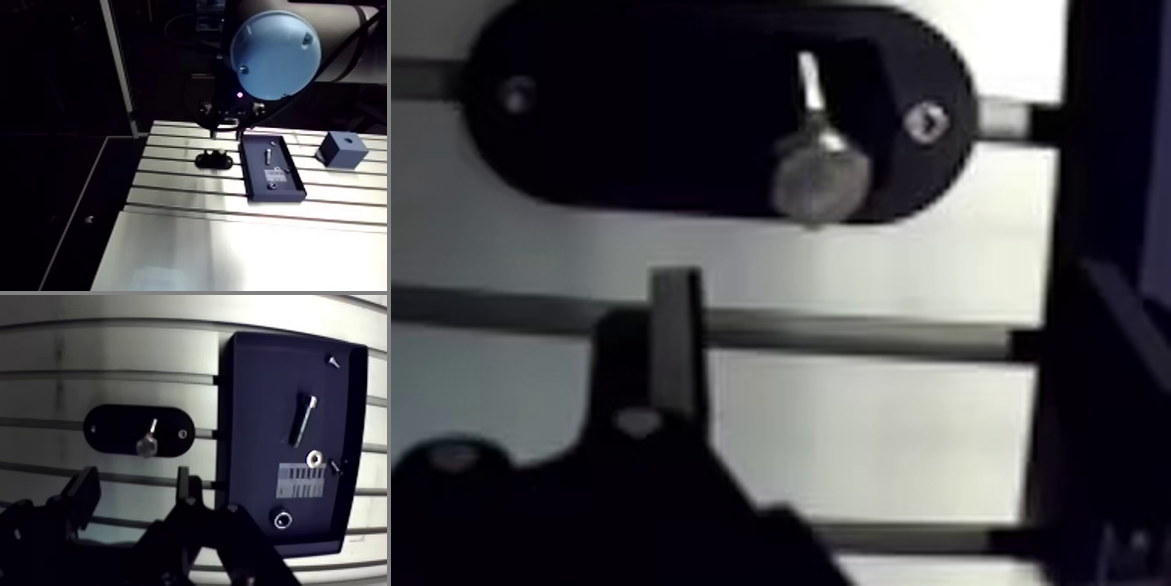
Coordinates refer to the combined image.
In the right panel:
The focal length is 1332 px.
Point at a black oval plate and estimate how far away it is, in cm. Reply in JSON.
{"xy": [575, 95], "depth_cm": 26.1}
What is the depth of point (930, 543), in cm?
30.5
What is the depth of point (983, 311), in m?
0.282
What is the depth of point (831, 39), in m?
0.261
